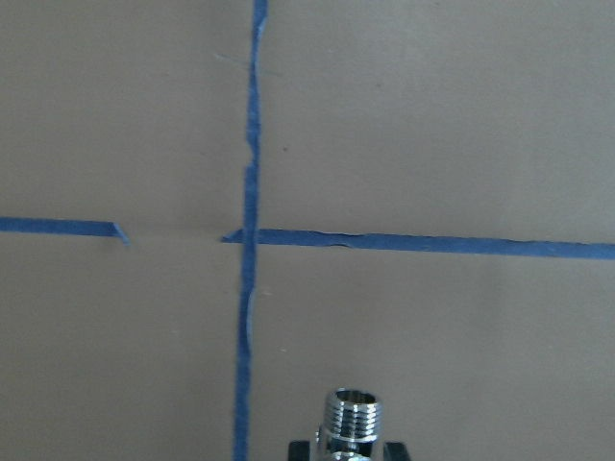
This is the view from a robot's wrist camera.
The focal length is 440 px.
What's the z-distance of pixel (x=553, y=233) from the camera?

27.7 cm

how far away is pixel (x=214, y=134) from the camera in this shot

29.3 cm

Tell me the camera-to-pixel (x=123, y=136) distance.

29.6 cm

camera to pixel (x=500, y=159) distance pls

28.2 cm

